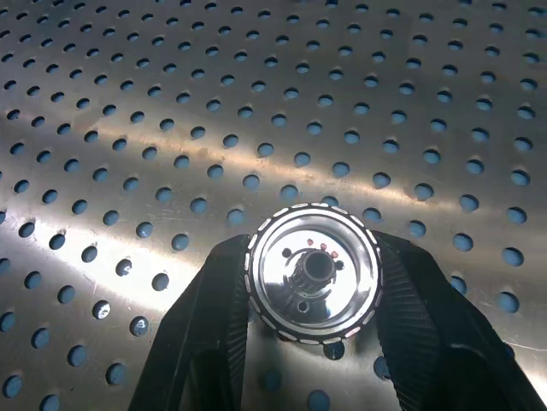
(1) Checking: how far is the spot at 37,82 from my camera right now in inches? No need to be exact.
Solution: 7
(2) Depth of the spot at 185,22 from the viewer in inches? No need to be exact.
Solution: 7
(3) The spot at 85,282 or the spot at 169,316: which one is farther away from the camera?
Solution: spot at 85,282
